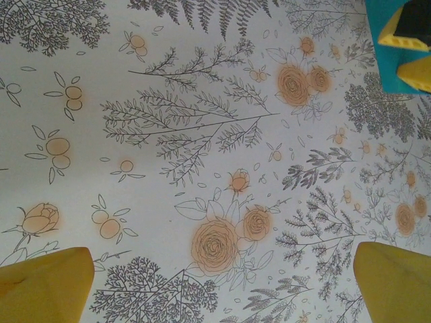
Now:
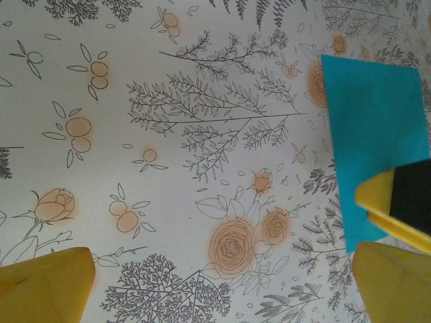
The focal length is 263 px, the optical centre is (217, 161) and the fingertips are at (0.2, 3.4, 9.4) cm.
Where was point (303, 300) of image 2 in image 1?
[292, 292]
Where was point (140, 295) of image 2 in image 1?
[127, 296]
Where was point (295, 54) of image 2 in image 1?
[262, 59]
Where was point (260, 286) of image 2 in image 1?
[246, 281]
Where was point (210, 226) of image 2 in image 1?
[191, 227]
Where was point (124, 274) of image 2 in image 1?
[110, 278]
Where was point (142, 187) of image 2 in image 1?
[121, 196]
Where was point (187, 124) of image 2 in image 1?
[160, 134]
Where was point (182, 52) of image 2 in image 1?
[151, 69]
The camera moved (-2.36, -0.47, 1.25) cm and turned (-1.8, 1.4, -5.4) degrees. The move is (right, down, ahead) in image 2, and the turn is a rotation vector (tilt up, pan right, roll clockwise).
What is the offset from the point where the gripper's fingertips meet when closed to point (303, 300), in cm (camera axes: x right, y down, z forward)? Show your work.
In image 1: (292, 292)
Lens distortion: small
Corrected for the turn = (292, 292) rotated by (1.8, -1.4, 5.4) degrees = (272, 287)
Parallax in x = 272 - 303 = -31 px
Pixels from centre = 272 - 217 = 55 px
Depth = (focal length * move right - pixels from centre * move ahead) / parallax = (263 * (-2.36) - 55 * 1.25) / (-31) = (-620.68 - 68.75) / (-31) = -689.43 / (-31) = 22.2 cm
Right of the camera = (x - centre x) * depth / focal length = (303 - 217) * 22.2 / 263 = 7.3 cm
Down from the camera = (y - centre y) * depth / focal length = (300 - 161) * 22.2 / 263 = 11.7 cm
Offset = (right, down, depth) - fingertips = (7.3, 11.7, 22.2) - (0.2, 3.4, 9.4) = (7.1, 8.3, 12.8) cm
Would closing now pinch that exact spot? no
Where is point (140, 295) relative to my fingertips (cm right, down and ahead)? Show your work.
In image 1: (127, 296)
Lens distortion: small
Corrected for the turn = (127, 296) rotated by (1.8, -1.4, 5.4) degrees = (109, 278)
Parallax in x = 109 - 140 = -31 px
Pixels from centre = 109 - 217 = -108 px
Depth = (focal length * move right - pixels from centre * move ahead) / parallax = (263 * (-2.36) - (-108) * 1.25) / (-31) = (-620.68 - (-135)) / (-31) = -485.68 / (-31) = 15.7 cm
Right of the camera = (x - centre x) * depth / focal length = (140 - 217) * 15.7 / 263 = -4.6 cm
Down from the camera = (y - centre y) * depth / focal length = (295 - 161) * 15.7 / 263 = 8.0 cm
Offset = (right, down, depth) - fingertips = (-4.6, 8.0, 15.7) - (0.2, 3.4, 9.4) = (-4.8, 4.6, 6.3) cm
Would closing now pinch that exact spot? no
